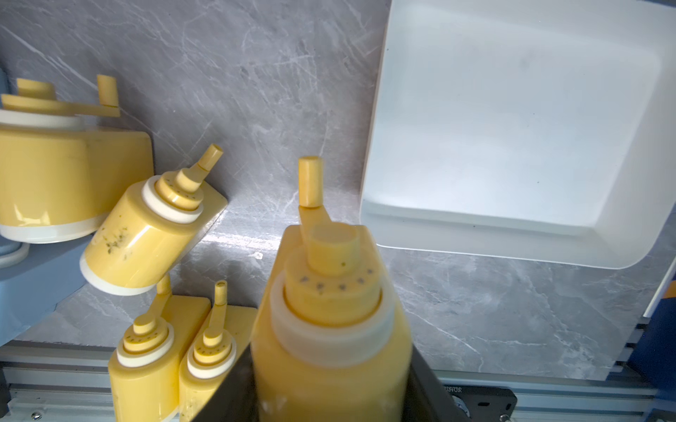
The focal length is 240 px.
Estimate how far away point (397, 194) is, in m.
0.229
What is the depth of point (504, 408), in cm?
32.3
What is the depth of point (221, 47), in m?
0.190
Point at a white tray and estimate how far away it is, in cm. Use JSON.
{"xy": [522, 155], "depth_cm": 22.4}
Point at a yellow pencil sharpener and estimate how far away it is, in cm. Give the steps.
Position in the image: (69, 167)
Edges: (76, 103), (76, 237)
Size in pixels = 237 − 103 = 134 px
True size ≈ 8.0 cm
Distance = focal length × true size ÷ size in pixels = 240 × 8.0 ÷ 134 = 14.3 cm
